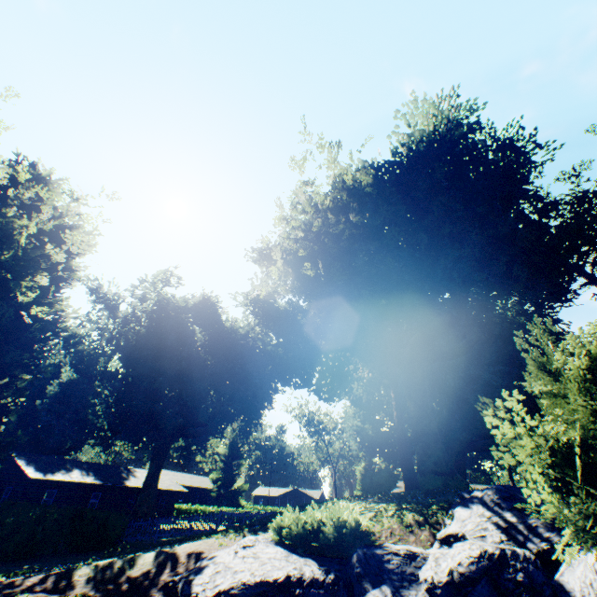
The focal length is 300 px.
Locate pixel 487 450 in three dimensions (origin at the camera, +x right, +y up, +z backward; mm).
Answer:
(22346, -17932, -35312)

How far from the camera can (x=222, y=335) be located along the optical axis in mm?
33375

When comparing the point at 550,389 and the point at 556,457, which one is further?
the point at 550,389

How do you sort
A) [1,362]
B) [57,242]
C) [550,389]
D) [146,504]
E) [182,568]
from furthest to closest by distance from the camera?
[146,504] → [57,242] → [1,362] → [182,568] → [550,389]

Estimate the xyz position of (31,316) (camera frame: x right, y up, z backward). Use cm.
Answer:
(-1907, -130, -2130)

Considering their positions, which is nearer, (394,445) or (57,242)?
(57,242)

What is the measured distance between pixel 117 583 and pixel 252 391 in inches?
1133

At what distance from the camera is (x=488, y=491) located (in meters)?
8.43

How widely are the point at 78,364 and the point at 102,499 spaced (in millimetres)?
16098

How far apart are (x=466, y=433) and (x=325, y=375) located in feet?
66.5

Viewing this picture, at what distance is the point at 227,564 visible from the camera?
298 inches

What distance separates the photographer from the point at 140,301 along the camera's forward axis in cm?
3725

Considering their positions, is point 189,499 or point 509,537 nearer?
point 509,537

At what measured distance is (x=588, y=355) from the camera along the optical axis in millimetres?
4555

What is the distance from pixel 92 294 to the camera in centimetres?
3622

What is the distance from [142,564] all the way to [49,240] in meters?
24.3

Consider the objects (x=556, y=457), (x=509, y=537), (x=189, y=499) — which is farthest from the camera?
(x=189, y=499)

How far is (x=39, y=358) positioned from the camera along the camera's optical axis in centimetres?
2106

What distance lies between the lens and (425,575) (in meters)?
6.77

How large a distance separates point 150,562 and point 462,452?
36.1 metres

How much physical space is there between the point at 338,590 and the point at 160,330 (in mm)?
31916

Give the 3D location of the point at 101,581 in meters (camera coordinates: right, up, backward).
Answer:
(-5.26, -7.55, -7.96)

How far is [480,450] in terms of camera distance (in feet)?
115
